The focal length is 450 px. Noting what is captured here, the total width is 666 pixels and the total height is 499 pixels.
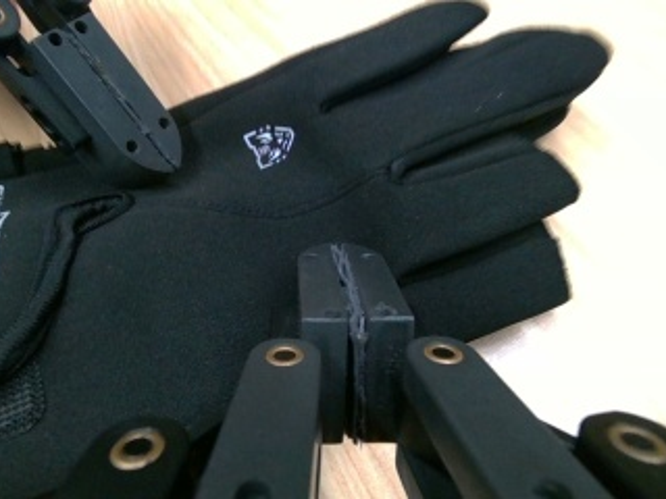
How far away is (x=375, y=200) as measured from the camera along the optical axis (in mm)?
119

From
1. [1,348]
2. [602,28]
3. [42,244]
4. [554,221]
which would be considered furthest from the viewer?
[602,28]

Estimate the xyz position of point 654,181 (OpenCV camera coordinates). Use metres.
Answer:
(0.103, -0.022, 0.153)

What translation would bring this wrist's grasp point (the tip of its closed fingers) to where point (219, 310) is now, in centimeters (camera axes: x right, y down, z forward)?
(-2.6, 0.8, -1.1)

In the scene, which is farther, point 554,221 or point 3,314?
point 554,221

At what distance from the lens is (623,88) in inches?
6.75

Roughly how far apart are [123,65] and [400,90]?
0.081 metres

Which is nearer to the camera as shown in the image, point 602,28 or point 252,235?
point 252,235

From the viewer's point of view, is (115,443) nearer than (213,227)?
Yes

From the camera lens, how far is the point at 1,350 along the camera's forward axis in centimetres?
9.1

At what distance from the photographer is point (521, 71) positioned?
0.132m

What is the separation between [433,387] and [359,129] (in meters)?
0.086

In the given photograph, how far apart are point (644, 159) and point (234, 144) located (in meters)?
0.134

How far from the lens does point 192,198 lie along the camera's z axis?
0.119 meters

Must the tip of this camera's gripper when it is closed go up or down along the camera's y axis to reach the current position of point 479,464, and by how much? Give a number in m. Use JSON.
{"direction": "down", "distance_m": 0.016}

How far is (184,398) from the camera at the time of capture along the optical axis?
0.310ft

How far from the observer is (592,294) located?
0.133 metres

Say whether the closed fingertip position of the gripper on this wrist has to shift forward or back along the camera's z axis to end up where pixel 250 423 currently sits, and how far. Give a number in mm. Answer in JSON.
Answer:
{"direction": "back", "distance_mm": 60}

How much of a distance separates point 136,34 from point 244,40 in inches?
1.72

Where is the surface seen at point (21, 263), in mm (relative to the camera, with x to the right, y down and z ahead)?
(-79, 3, 108)

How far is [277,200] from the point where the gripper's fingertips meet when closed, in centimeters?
2.6

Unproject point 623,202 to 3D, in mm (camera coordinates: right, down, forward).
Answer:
(91, -15, 148)

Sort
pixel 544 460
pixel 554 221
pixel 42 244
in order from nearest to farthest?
pixel 544 460 → pixel 42 244 → pixel 554 221

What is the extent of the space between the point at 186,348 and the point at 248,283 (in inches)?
0.81

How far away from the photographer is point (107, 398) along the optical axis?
9.3 centimetres

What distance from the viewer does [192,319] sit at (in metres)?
0.101

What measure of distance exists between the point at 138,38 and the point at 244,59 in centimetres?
4.5
